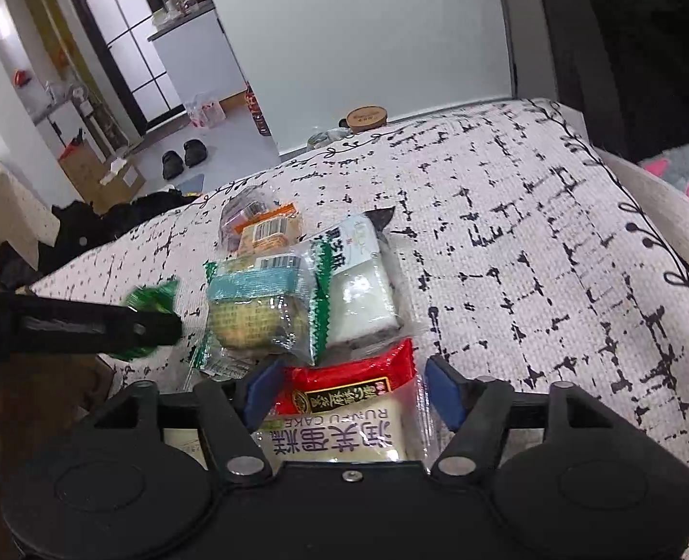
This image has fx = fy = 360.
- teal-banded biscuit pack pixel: (258, 305)
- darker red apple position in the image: not in view
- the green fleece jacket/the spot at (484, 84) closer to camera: can't see any green fleece jacket
